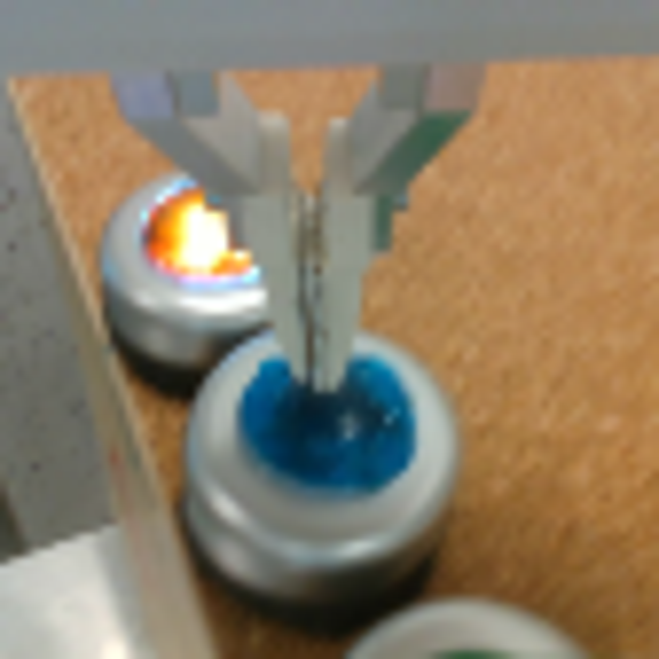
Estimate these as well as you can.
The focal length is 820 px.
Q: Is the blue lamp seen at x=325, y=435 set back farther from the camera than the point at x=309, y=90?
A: no
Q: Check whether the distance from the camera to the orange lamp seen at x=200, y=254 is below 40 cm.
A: yes
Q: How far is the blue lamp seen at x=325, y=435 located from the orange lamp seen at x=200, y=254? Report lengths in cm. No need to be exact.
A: 7 cm
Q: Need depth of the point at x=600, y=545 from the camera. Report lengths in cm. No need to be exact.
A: 22 cm
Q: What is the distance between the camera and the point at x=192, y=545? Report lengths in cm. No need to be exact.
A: 21 cm
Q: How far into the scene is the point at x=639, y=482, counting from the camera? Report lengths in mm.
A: 234 mm
